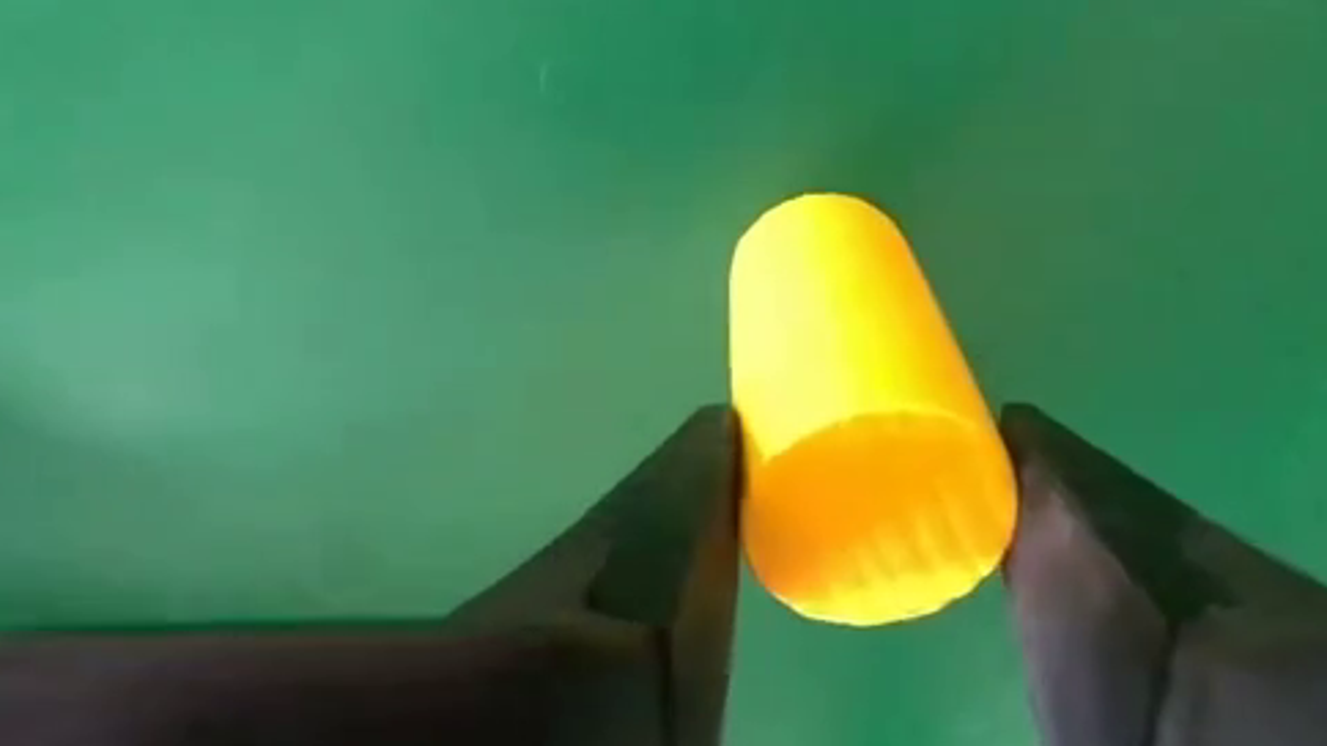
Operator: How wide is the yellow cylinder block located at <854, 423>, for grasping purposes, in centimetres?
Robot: About 2.7 centimetres.
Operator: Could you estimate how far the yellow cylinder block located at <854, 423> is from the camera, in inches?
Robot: 3.5 inches from the camera.
